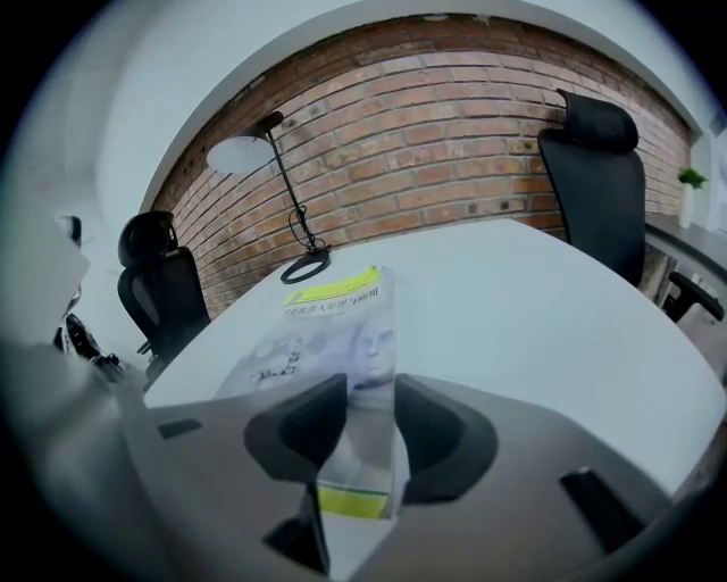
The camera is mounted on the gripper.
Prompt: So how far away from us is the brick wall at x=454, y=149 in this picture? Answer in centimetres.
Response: 37.1

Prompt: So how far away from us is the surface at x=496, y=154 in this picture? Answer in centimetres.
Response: 34.7

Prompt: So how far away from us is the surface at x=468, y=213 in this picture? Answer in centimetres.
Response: 45.5

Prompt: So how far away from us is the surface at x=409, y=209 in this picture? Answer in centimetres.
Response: 48.7

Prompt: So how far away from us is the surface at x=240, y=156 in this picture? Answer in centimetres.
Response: 27.1

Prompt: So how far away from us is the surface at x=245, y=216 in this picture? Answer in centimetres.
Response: 58.0

